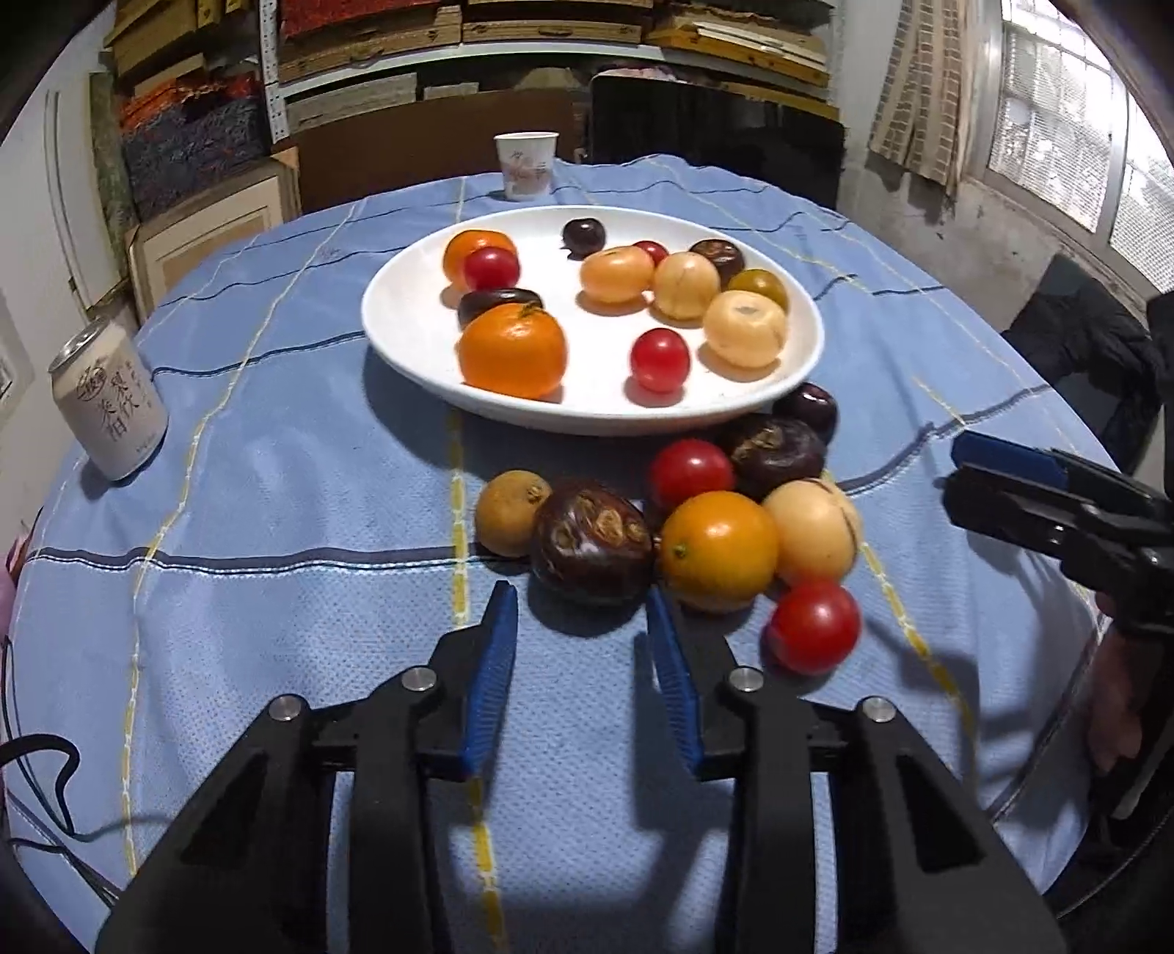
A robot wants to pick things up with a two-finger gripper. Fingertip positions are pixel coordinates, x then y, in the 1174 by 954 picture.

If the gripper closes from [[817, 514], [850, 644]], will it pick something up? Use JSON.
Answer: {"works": false, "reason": "finger_hits_object"}

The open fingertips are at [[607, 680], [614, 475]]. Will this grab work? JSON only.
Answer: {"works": false, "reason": "blocked"}

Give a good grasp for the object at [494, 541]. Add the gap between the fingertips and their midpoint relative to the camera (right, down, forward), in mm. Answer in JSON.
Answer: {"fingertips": [[671, 506], [680, 651]], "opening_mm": 54, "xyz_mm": [31, 28, 141]}

